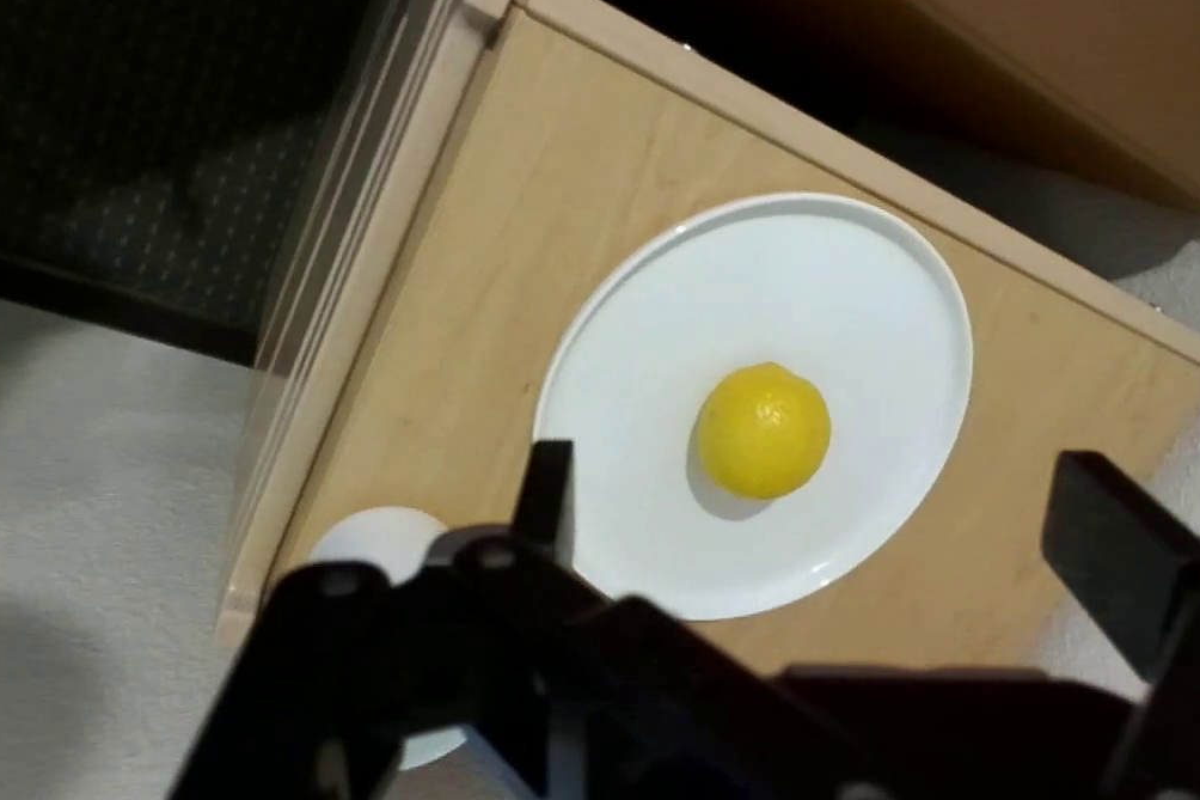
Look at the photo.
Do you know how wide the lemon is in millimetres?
67 mm
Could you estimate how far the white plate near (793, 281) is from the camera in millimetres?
461 mm
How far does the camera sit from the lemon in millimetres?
438 mm
